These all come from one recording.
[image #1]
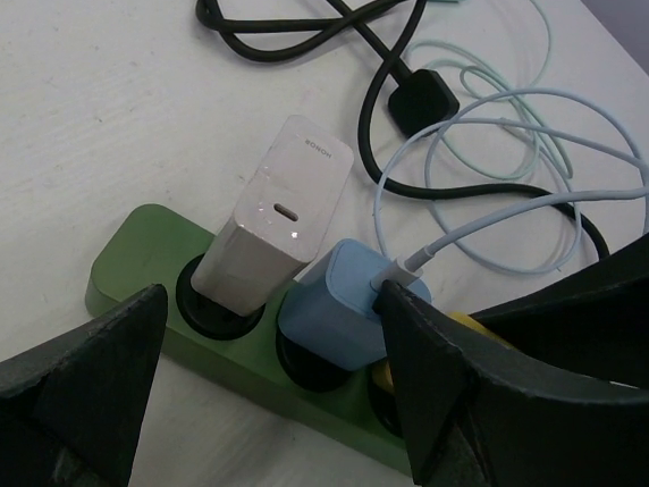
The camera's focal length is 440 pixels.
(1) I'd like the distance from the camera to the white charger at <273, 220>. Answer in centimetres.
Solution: 13.5
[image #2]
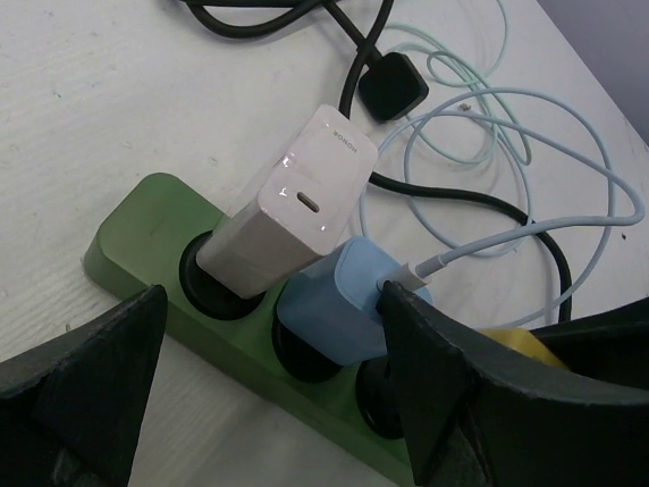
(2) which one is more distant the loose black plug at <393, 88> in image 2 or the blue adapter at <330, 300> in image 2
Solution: loose black plug
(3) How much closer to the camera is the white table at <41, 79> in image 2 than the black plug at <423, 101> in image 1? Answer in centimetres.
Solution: 7.8
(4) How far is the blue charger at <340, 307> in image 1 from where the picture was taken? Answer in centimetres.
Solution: 14.6
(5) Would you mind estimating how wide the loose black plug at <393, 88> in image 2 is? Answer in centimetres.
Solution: 3.8
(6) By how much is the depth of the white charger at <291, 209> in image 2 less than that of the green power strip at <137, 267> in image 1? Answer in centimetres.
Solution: 4.1
